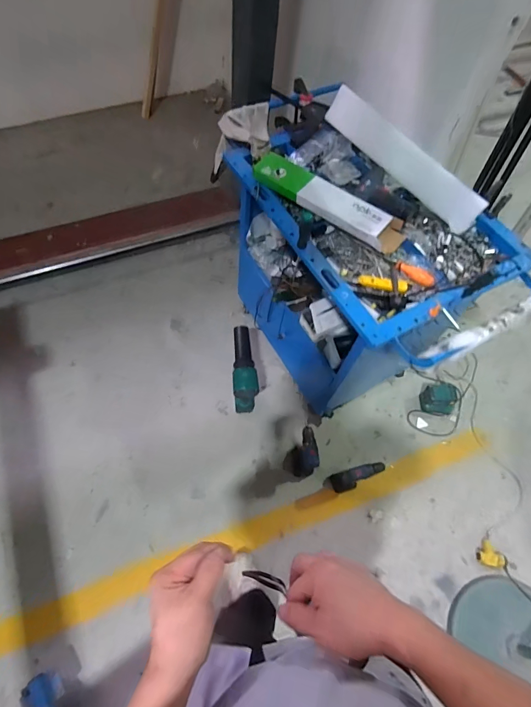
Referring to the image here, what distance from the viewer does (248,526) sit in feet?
4.470

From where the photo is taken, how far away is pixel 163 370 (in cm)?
164.7

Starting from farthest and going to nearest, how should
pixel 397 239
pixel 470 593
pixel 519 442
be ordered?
pixel 519 442 > pixel 470 593 > pixel 397 239

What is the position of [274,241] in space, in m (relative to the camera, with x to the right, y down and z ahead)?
(0.028, -0.443, 1.503)

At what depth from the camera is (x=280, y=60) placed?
72.72 inches

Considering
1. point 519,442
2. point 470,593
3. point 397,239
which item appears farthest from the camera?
point 519,442

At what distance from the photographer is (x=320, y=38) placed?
1.592 meters

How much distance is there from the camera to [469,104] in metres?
1.137

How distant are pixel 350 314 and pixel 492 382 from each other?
1.229m

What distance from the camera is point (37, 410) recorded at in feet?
5.032

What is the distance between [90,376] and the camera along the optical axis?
161.8 centimetres

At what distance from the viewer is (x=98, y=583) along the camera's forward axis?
1255 millimetres

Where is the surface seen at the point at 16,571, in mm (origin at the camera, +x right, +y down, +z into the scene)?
(-897, 788, 1235)

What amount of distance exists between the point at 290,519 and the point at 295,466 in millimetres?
203

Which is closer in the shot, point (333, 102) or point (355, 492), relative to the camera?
point (333, 102)

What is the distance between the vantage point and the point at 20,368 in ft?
5.328

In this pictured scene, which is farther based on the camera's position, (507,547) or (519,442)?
(519,442)

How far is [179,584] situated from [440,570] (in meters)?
1.379

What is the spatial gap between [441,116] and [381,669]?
1413 millimetres

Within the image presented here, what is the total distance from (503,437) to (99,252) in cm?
215.4

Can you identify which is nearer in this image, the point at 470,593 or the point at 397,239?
the point at 397,239

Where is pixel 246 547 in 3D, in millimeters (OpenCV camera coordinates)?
(-74, 708, 1301)
